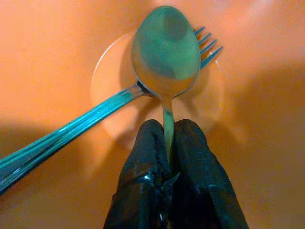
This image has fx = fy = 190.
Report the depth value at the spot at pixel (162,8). 113 mm
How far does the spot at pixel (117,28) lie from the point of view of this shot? 128 mm
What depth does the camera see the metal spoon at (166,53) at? 112 mm
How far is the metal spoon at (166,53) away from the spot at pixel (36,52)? 75 mm
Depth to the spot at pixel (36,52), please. 112 mm
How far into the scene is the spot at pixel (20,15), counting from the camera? 106 mm
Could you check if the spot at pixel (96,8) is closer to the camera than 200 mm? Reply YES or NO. YES
